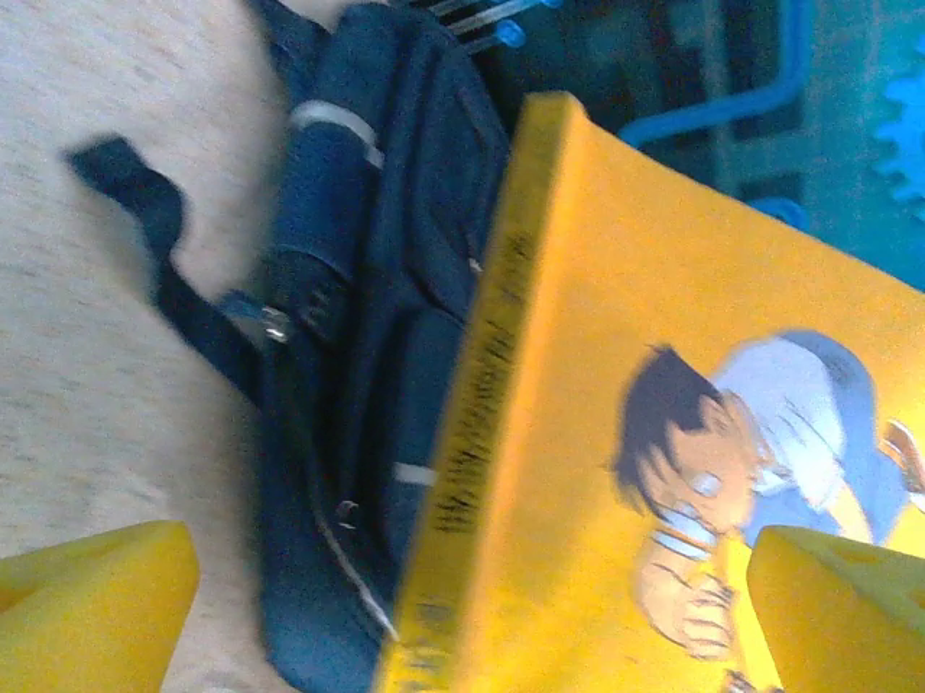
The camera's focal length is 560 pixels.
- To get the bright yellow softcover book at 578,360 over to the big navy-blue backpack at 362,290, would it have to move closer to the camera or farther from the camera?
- farther
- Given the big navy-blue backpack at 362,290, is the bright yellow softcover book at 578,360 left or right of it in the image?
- right
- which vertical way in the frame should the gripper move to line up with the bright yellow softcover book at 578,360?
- up
